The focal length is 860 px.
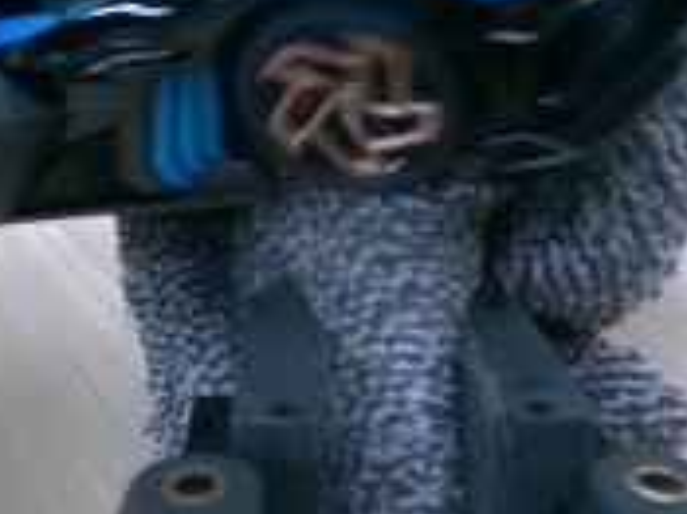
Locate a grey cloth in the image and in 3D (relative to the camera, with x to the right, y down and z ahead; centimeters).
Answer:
(394, 343), at (0.5, 0.9, 8.8)

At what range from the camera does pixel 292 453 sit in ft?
0.238

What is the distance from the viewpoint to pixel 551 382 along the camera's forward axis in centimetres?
7.8

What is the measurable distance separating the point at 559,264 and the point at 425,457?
2.7cm

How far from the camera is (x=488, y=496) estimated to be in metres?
0.076

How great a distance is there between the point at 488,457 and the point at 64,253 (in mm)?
182

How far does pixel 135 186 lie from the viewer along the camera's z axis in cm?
9.2

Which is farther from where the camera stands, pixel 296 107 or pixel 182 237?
pixel 182 237

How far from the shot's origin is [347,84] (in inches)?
3.01

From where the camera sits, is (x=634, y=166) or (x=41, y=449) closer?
(x=634, y=166)

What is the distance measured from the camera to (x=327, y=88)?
0.077 metres

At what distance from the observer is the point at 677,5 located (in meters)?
0.081

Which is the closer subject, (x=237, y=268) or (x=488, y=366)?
(x=488, y=366)

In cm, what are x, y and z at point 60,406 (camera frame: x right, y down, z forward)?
(-6.9, 3.6, 20.3)

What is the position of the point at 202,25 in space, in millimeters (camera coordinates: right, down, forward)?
(-13, -20, 75)

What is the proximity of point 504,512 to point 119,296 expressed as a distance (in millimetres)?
163

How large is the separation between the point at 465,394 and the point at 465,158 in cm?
2.3

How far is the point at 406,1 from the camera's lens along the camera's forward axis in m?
0.071
